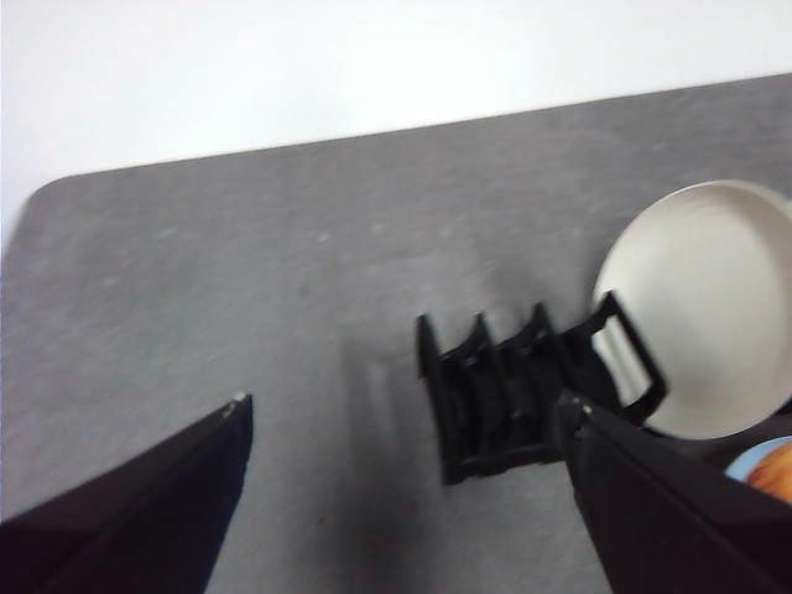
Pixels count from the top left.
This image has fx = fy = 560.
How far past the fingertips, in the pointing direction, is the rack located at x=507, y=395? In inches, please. 12.3 inches forward.
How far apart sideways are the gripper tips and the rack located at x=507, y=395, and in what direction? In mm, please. For the rack located at x=507, y=395: 89 millimetres right.
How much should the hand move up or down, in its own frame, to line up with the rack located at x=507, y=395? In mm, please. The gripper should go 178 millimetres down.
